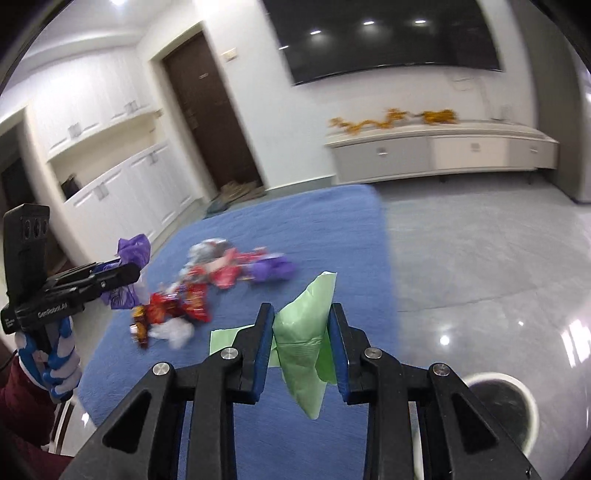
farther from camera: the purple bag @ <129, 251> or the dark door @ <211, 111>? the dark door
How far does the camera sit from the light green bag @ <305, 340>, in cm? ~10.1 centimetres
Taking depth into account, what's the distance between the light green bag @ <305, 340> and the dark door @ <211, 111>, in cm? ~265.2 centimetres
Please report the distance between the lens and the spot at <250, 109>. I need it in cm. ~142.1 centimetres
